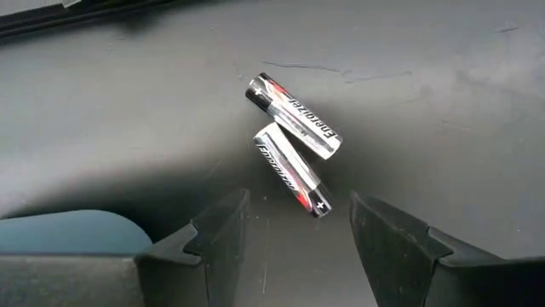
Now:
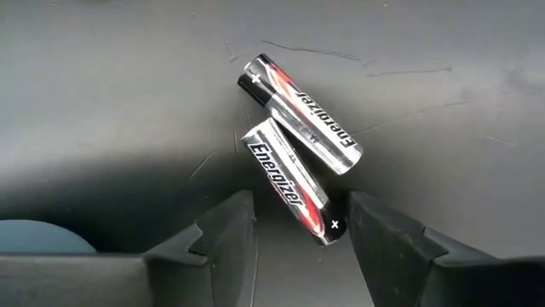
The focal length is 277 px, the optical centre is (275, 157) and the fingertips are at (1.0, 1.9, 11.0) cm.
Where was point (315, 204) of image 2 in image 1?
[309, 186]
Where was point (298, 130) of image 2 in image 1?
[293, 128]
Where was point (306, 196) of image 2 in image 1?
[299, 179]
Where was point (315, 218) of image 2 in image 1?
[309, 198]
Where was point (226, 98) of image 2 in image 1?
[237, 109]
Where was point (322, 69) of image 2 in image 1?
[309, 82]
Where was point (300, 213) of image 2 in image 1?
[296, 195]
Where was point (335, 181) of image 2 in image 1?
[326, 167]
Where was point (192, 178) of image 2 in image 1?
[213, 172]
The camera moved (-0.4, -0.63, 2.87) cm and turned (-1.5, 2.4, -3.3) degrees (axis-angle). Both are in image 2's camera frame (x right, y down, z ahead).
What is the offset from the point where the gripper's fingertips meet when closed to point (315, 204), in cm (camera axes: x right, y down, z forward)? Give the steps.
Same point in image 1: (309, 186)
Lens distortion: small
Without the rotation = (309, 186) rotated by (1.5, -2.4, 3.3) degrees = (296, 180)
Disparity in y = 180 - 204 = -24 px
Pixels from centre = 180 - 157 = 23 px
Depth = (focal length · move down - pixels from centre · move ahead) / disparity = (277 · (-0.63) - 23 · 2.87) / (-24) = (-174.51 - 66.01) / (-24) = -240.52 / (-24) = 10.0 cm
Right of the camera = (x - centre x) · depth / focal length = (315 - 275) · 10.0 / 277 = 1.4 cm
Down from the camera = (y - centre y) · depth / focal length = (204 - 157) · 10.0 / 277 = 1.7 cm
Offset = (right, down, depth) - fingertips = (1.4, 1.7, 10.0) - (1.0, 1.9, 11.0) = (0.4, -0.2, -1.0) cm
Between the fingers? yes
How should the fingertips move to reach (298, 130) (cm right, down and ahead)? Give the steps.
Same point in image 1: (293, 128)
Lens distortion: small
Without the rotation = (293, 128) rotated by (1.5, -2.4, 3.3) degrees = (283, 121)
Disparity in x = 283 - 298 = -15 px
Pixels from centre = 283 - 275 = 8 px
Depth = (focal length · move right - pixels from centre · move ahead) / disparity = (277 · (-0.4) - 8 · 2.87) / (-15) = (-110.8 - 22.96) / (-15) = -133.76 / (-15) = 8.9 cm
Right of the camera = (x - centre x) · depth / focal length = (298 - 275) · 8.9 / 277 = 0.7 cm
Down from the camera = (y - centre y) · depth / focal length = (130 - 157) · 8.9 / 277 = -0.9 cm
Offset = (right, down, depth) - fingertips = (0.7, -0.9, 8.9) - (1.0, 1.9, 11.0) = (-0.3, -2.8, -2.1) cm
Between the fingers? no
